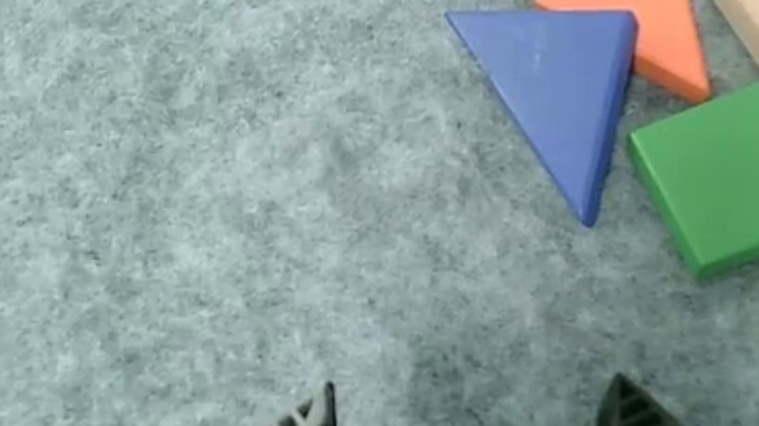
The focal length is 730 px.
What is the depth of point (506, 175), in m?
0.177
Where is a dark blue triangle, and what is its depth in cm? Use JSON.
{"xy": [555, 66], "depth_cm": 17.0}
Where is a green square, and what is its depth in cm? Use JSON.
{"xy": [745, 175], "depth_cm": 15.6}
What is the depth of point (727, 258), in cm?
15.2
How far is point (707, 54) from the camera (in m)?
0.176
